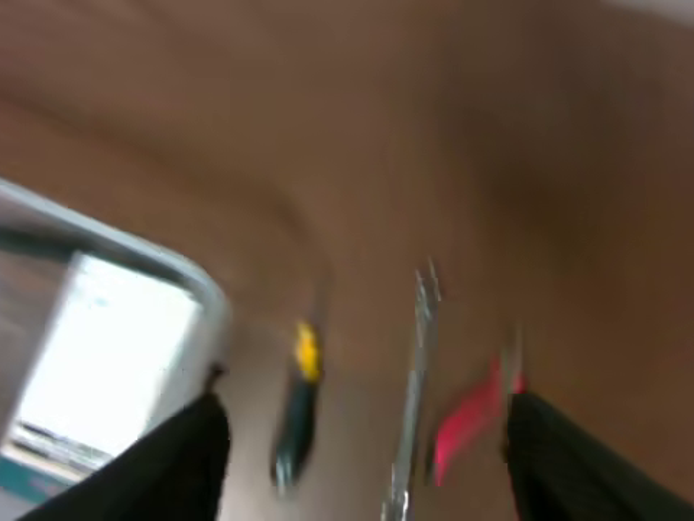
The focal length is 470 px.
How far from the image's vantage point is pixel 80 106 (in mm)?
353

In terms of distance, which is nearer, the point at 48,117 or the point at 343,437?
the point at 343,437

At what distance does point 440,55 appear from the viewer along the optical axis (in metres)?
0.35

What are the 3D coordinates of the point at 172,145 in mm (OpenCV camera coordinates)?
(-127, -84, 347)

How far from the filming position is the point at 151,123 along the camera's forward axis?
1.148 ft

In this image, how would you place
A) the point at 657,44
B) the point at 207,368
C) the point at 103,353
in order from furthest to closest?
the point at 657,44 > the point at 207,368 > the point at 103,353

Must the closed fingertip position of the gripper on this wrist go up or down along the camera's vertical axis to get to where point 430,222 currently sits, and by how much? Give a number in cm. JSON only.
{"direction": "up", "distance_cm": 6.2}

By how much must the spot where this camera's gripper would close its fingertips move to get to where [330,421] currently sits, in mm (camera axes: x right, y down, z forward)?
(-14, 74, 222)

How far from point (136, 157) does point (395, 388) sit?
0.25 m

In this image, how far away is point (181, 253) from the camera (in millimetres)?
335

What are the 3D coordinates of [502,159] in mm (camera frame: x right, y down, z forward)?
(115, -74, 341)

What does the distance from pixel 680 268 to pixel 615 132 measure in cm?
11.0

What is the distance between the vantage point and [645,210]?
333 mm

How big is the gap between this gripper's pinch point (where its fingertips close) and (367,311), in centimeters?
23.3

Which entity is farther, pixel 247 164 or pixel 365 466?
pixel 247 164

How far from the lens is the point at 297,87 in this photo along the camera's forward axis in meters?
0.35

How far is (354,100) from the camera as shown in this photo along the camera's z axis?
13.76 inches

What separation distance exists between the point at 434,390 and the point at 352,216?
13.4cm

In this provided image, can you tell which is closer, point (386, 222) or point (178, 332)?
point (178, 332)

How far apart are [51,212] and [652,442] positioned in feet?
1.48

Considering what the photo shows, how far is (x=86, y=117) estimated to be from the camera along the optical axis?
13.84 inches

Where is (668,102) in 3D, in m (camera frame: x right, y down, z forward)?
(0.245, -0.121, 0.345)

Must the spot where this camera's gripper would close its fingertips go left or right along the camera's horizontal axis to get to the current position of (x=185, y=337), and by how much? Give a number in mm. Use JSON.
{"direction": "left", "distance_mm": 107}

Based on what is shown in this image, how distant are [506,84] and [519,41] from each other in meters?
0.04

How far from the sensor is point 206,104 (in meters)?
0.35

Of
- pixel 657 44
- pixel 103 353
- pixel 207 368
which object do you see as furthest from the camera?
pixel 657 44

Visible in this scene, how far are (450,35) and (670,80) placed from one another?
0.17m
